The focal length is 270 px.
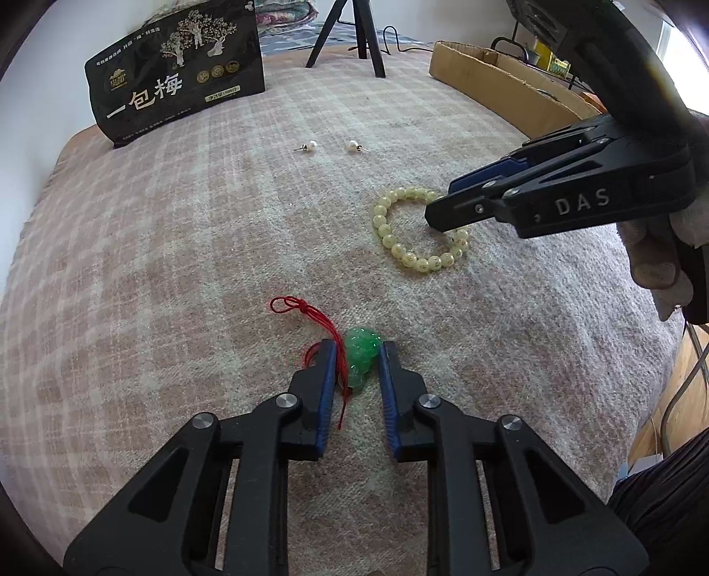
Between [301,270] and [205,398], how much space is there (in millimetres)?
82

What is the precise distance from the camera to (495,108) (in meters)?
0.265

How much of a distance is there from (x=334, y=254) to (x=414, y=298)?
0.048m

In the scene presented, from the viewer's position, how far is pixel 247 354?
0.118 metres

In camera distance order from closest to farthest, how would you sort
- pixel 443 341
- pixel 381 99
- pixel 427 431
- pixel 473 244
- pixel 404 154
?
pixel 427 431, pixel 443 341, pixel 473 244, pixel 404 154, pixel 381 99

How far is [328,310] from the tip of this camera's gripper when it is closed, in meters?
0.024

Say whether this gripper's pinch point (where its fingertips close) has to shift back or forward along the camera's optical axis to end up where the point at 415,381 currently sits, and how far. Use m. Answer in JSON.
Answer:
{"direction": "back", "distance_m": 0.041}

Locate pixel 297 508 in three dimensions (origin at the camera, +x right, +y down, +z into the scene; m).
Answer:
(-0.025, 0.097, 0.084)

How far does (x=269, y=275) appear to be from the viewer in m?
0.139

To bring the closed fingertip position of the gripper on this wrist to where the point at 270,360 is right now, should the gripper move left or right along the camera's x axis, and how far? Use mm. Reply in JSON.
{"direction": "left", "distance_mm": 39}

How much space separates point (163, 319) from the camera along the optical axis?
0.404 feet

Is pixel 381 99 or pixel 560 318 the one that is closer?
pixel 560 318

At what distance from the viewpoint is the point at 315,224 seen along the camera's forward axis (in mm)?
157

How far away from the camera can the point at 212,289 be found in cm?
13.4

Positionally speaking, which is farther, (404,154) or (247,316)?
(404,154)

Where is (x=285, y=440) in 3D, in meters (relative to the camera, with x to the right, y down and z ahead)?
(-0.019, 0.043, 0.062)

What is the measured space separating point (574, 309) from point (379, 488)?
0.503ft

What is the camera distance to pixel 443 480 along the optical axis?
0.046 m

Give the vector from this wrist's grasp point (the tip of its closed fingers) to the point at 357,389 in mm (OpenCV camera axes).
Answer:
(1, 13, -18)

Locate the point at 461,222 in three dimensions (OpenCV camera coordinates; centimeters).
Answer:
(5.7, -3.1, 13.8)

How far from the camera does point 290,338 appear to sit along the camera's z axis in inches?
4.86

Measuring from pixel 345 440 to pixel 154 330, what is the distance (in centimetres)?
11.5

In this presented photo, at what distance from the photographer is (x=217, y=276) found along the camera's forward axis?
13.8 centimetres

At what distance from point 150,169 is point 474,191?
0.271 meters

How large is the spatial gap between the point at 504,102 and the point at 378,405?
347 mm

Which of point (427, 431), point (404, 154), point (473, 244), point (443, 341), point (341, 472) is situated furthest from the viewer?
point (404, 154)

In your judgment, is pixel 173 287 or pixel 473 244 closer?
pixel 173 287
